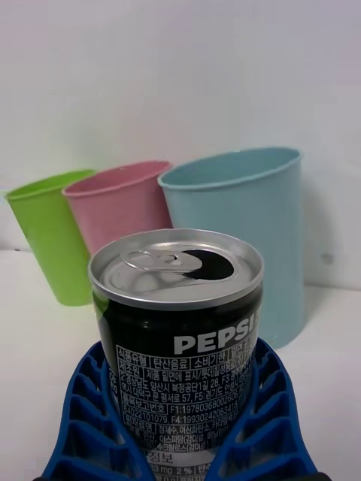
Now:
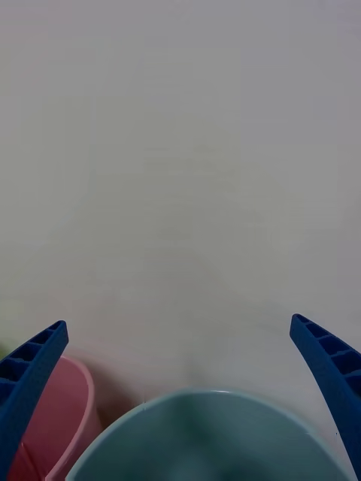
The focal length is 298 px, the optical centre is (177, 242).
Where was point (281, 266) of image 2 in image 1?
[276, 74]
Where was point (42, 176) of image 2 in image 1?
[146, 49]
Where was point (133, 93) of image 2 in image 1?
out of view
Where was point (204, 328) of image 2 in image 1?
[236, 127]
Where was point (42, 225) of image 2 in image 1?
[144, 83]
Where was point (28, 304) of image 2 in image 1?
[131, 142]
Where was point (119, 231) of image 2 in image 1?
[190, 75]
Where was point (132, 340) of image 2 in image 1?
[195, 148]
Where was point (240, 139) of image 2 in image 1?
[254, 4]
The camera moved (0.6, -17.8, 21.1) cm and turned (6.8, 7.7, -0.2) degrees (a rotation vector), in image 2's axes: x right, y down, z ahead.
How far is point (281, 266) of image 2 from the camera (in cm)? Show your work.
In image 1: (276, 74)
Lens distortion: small
Without the rotation = (276, 74) rotated by (-6.8, -7.7, 0.2) degrees = (229, 123)
Disparity in y = 123 - 266 = -143 px
Pixels from centre = 123 - 242 = -119 px
Depth = (focal length * move down - pixels from centre * move ahead) / disparity = (298 * (-17.8) - (-119) * 21.1) / (-143) = (-5304.4 - (-2510.9)) / (-143) = -2793.5 / (-143) = 19.5 cm
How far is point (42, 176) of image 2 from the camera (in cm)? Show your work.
In image 1: (146, 49)
Lens distortion: too large to triangulate
Estimated depth: about 23.9 cm
